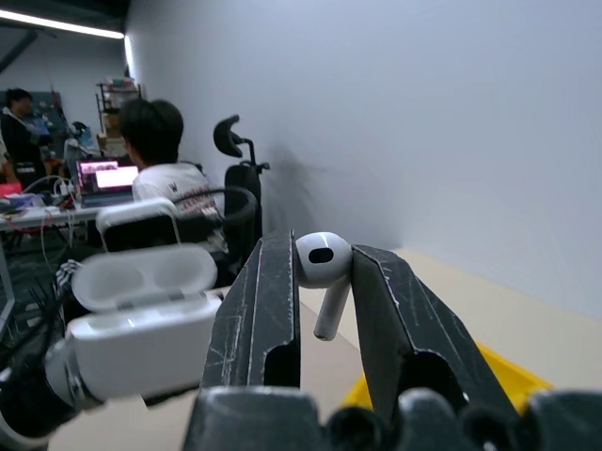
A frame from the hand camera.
* **the earbud located at <324, 264> range from camera:** 9.8cm
* **point <127, 336> camera distance:** 15.3cm
* **depth to point <373, 303>:** 7.6cm
* **camera-to-point <541, 412> distance:** 4.8cm
* **lens-to-point <230, 328> distance:** 6.2cm
* **Euclidean point <127, 336>–the earbud located at <324, 264>:** 10.1cm
* **point <372, 381> z-depth:** 7.4cm
